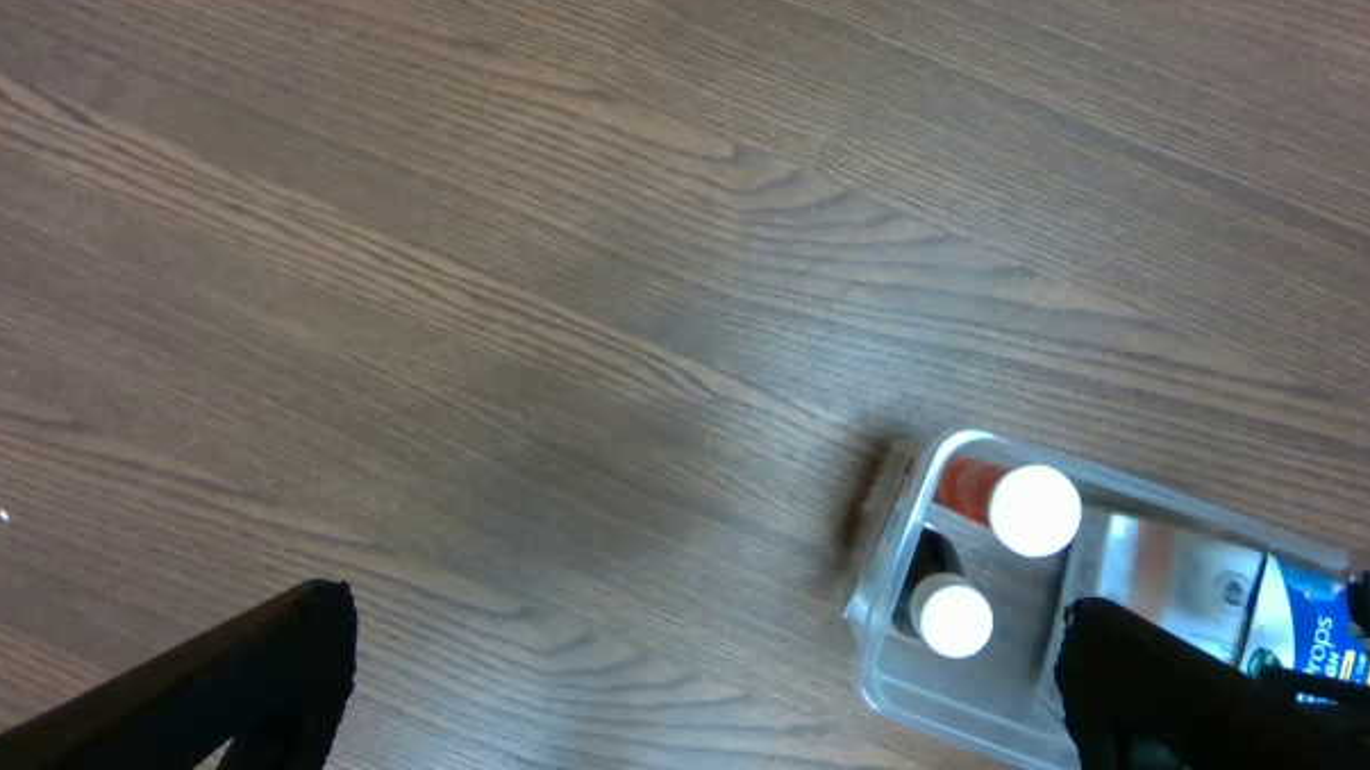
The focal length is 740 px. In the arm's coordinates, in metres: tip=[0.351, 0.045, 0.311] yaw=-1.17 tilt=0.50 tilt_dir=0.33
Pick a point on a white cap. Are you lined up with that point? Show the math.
White cap: pixel (1032, 498)
Spot straight below the gripper: (681, 446)
Error right in the image ≈ 0.131 m
Error up in the image ≈ -0.009 m
Image right, in the arm's axes = (cos(yaw), sin(yaw)) = (cos(-1.17), sin(-1.17)) = (0.390, -0.921)
Image up, in the arm's axes = (-sin(yaw), cos(yaw)) = (0.921, 0.390)
Move = error right · image right + error up · image up = 0.131 · (0.390, -0.921) + (-0.009) · (0.921, 0.390) = (0.043, -0.124) m
New position = tip + move = (0.351, 0.045) + (0.043, -0.124) = (0.394, -0.079) m
Length of the move = √(0.043² + (-0.124)²) = 0.131 m
Lined up (within 0.02 m)? 0.131 ≥ 0.02, so no
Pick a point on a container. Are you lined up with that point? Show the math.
Container: pixel (978, 700)
Spot straight below the gripper: (681, 446)
Error right in the image ≈ 0.169 m
Error up in the image ≈ -0.143 m
Image right, in the arm's axes = (cos(yaw), sin(yaw)) = (cos(-1.17), sin(-1.17)) = (0.390, -0.921)
Image up, in the arm's axes = (-sin(yaw), cos(yaw)) = (0.921, 0.390)
Move = error right · image right + error up · image up = 0.169 · (0.390, -0.921) + (-0.143) · (0.921, 0.390) = (-0.066, -0.211) m
New position = tip + move = (0.351, 0.045) + (-0.066, -0.211) = (0.285, -0.166) m
Length of the move = √((-0.066)² + (-0.211)²) = 0.221 m
Lined up (within 0.02 m)? 0.221 ≥ 0.02, so no
